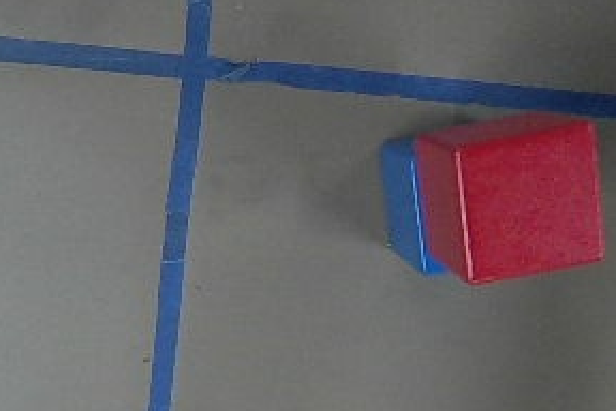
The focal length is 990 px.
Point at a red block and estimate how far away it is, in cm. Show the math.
Position in the image: (510, 185)
Opposite edges: (425, 208), (596, 186)
Size in pixels = √((596 − 425)² + (208 − 186)²) = 172 px
True size ≈ 6.0 cm
Depth = focal length × true size ÷ size in pixels = 990 × 6.0 ÷ 172 = 34.5 cm
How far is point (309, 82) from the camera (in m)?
0.422
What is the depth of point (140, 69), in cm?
41.9
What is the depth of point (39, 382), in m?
0.451
